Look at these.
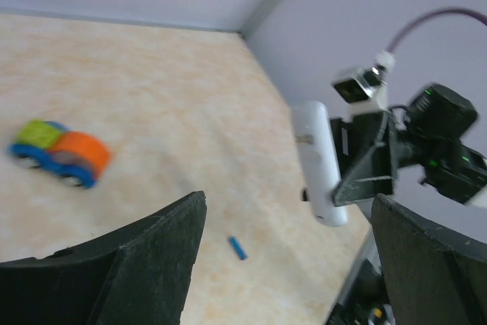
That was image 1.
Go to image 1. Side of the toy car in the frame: left.
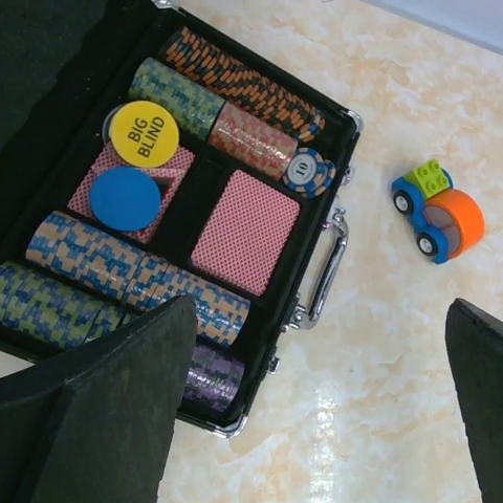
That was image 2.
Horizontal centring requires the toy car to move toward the left.
